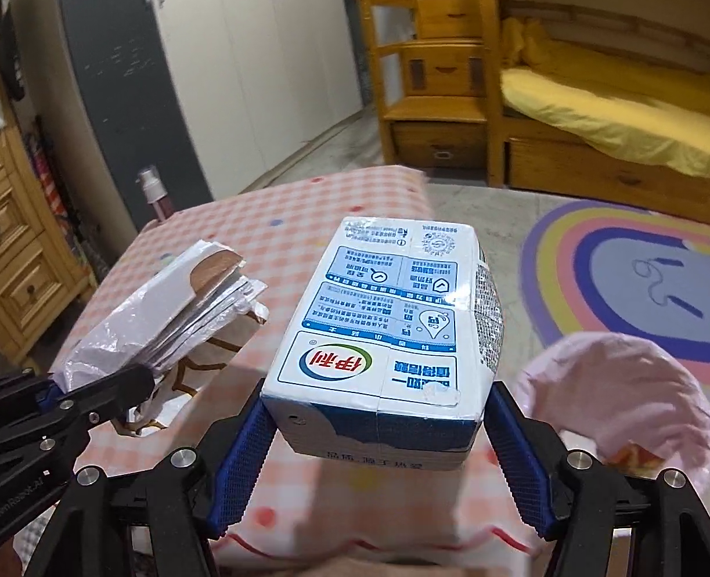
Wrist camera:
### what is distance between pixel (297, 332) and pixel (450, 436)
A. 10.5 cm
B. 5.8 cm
B. 5.8 cm

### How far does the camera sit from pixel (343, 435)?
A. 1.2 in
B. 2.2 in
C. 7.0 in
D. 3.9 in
D. 3.9 in

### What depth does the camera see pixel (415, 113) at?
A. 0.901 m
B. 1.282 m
B. 1.282 m

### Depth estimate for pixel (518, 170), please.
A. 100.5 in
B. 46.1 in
B. 46.1 in

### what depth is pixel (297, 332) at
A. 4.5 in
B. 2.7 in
A. 4.5 in

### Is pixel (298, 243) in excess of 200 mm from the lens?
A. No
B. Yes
B. Yes

